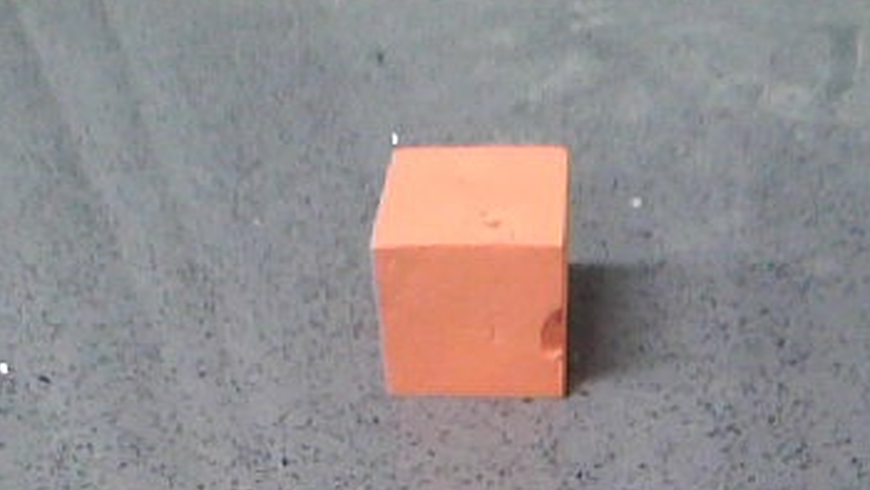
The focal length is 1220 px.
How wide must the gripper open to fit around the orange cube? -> 2.4 in
